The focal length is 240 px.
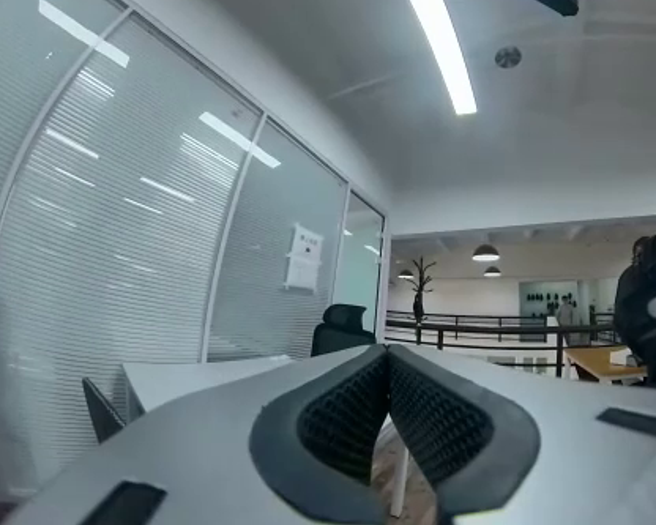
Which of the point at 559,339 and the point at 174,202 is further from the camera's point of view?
the point at 559,339

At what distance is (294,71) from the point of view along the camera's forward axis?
1608mm

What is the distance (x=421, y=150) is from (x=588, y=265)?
5.64 metres

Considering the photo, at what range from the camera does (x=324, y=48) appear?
180.0cm

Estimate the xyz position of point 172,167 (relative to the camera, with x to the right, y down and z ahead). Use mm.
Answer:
(-821, -454, 1116)

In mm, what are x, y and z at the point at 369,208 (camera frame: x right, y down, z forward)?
(467, -614, 2649)

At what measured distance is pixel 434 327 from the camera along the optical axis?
2.52m

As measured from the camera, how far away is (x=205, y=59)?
3.601 feet

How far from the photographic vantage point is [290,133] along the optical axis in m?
1.67

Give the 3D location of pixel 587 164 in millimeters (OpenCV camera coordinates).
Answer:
(2939, -1070, 1569)

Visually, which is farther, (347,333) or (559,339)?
(559,339)

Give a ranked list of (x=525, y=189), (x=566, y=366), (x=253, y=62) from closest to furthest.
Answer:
(x=253, y=62) → (x=566, y=366) → (x=525, y=189)

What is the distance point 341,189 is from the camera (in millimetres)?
2199

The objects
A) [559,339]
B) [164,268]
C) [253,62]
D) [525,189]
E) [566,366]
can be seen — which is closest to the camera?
[164,268]

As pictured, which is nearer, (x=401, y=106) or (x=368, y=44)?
(x=368, y=44)

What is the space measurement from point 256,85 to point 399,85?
1617 mm

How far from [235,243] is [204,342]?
0.58 m

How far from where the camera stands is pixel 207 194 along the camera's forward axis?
127.8cm

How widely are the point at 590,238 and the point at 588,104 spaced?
14.054 feet

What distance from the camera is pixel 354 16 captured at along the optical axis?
1.46 m

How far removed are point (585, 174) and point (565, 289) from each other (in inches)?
195.15

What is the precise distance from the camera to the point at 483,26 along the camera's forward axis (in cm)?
121.8

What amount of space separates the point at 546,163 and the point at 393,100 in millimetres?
2037
